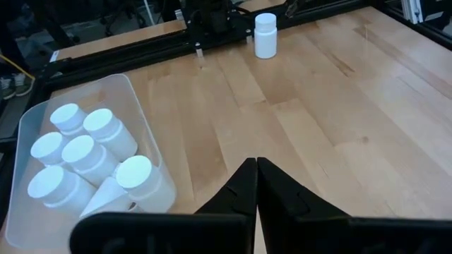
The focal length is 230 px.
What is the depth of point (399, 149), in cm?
28.0
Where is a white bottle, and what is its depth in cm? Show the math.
Position in the image: (265, 31)
Edges: (254, 35), (276, 35)
Apparent span = 276 - 254 = 22 px
Real span ≈ 3.8 cm
Distance = focal length · real span / apparent span = 230 · 3.8 / 22 = 39.7 cm
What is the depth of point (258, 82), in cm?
39.3
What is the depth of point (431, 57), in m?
0.378
